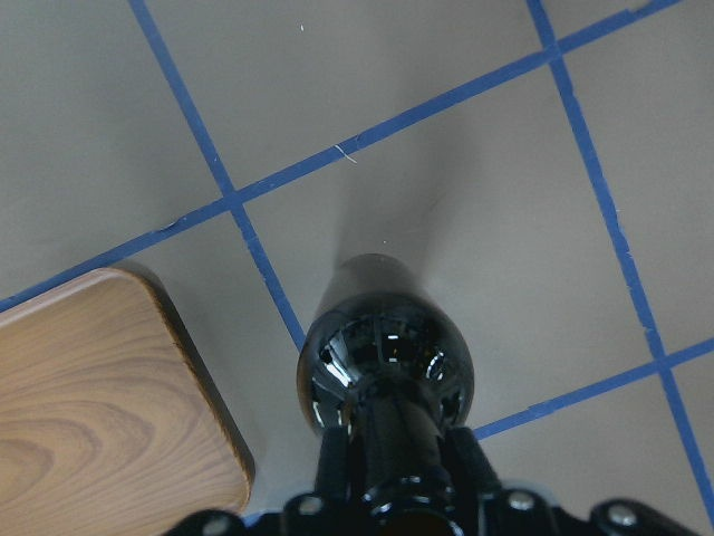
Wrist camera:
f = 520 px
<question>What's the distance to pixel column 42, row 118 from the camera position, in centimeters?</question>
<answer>36.2 centimeters</answer>
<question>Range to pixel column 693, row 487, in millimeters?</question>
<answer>402 millimeters</answer>
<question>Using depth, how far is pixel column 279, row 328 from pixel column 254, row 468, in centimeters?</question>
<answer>11.9 centimeters</answer>
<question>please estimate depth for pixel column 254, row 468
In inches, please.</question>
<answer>16.1 inches</answer>
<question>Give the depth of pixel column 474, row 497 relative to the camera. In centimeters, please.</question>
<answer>12.1 centimeters</answer>
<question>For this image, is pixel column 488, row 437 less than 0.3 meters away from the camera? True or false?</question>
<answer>false</answer>
